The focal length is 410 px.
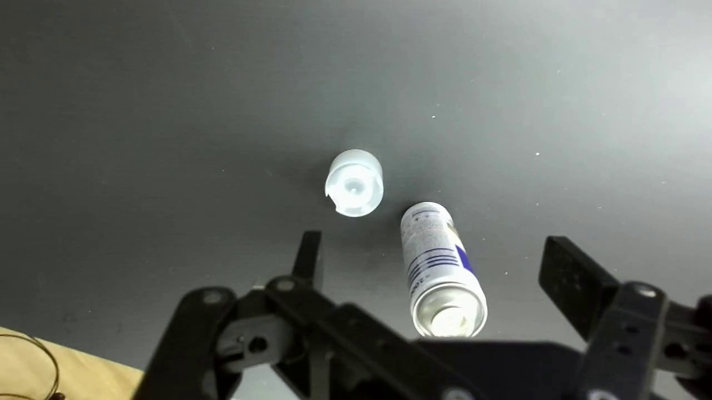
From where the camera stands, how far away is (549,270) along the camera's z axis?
15.5 cm

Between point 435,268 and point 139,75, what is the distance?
0.364 m

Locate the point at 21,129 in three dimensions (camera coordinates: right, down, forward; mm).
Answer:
(-380, -82, 461)

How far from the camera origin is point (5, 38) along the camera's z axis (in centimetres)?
42.5

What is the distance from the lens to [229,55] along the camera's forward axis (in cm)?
42.3

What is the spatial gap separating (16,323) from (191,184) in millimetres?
348

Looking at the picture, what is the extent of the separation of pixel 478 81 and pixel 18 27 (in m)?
0.477

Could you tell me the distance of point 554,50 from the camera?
0.409 m

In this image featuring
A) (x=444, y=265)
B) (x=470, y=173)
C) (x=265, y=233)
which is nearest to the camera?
(x=444, y=265)

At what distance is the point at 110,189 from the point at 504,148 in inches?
18.00

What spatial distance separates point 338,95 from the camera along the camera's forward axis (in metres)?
0.434

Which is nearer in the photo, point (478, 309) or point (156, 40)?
point (478, 309)

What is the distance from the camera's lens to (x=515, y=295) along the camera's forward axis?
1.701ft

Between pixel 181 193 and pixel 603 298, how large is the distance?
1.506 feet

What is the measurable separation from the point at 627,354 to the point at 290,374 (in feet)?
0.266

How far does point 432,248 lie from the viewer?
1.219 feet

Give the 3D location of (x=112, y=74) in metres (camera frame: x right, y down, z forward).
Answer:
(-0.261, -0.136, 0.434)

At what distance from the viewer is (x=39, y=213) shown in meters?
0.501

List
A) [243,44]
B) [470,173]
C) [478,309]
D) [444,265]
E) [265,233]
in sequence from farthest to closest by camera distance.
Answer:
[265,233]
[470,173]
[243,44]
[444,265]
[478,309]

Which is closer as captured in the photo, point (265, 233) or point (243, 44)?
point (243, 44)

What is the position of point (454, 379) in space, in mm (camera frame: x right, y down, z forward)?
(17, 32, 73)

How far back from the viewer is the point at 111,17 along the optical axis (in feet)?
1.358

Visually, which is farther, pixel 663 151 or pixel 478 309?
pixel 663 151
